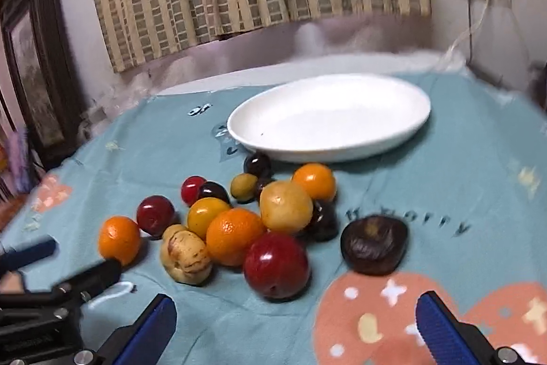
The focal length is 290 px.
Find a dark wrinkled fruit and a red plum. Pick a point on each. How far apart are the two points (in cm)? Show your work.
Dark wrinkled fruit: at (374, 244), depth ≈ 17.8 cm
Red plum: at (277, 266), depth ≈ 16.7 cm
Offset across the image ≈ 6.2 cm
Depth offset = 17.8 - 16.7 = 1.1 cm
Straight-line distance = √(offset across the image² + depth offset²) = √(6.2² + 1.1²) = 6.3 cm
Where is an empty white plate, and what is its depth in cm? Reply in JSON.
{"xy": [330, 118], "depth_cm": 37.5}
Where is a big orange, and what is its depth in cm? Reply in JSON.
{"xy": [118, 238], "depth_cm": 21.4}
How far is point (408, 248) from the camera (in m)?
0.19
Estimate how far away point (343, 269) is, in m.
0.19
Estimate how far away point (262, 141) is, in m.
0.35
